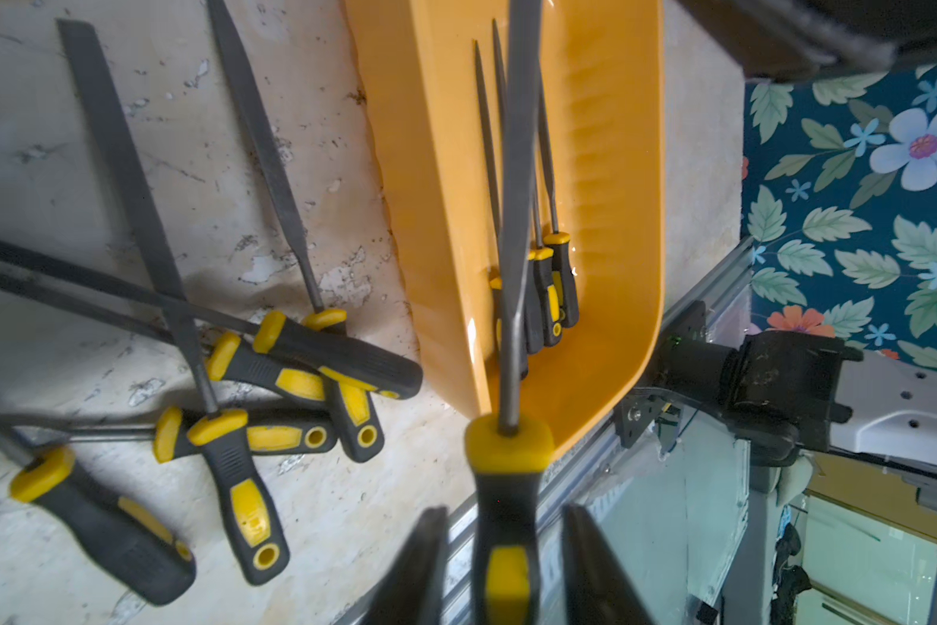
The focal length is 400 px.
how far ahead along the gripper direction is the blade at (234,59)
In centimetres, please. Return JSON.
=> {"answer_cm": 9.9}
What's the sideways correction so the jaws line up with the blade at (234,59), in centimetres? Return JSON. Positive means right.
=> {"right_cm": -9.7}
